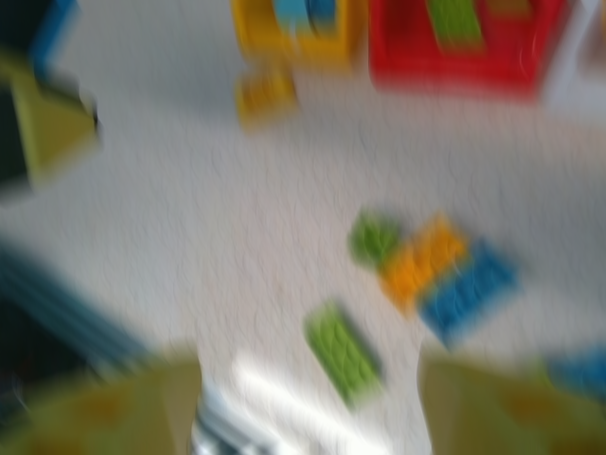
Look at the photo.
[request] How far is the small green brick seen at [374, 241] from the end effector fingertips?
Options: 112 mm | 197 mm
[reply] 197 mm
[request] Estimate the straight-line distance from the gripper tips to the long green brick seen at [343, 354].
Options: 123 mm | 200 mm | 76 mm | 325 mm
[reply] 200 mm
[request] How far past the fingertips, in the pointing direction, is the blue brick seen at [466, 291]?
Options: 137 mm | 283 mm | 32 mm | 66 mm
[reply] 137 mm
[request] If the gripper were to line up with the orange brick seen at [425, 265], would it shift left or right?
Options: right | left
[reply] right
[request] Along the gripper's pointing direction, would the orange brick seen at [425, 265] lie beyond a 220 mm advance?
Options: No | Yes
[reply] No
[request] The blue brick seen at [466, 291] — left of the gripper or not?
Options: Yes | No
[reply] No
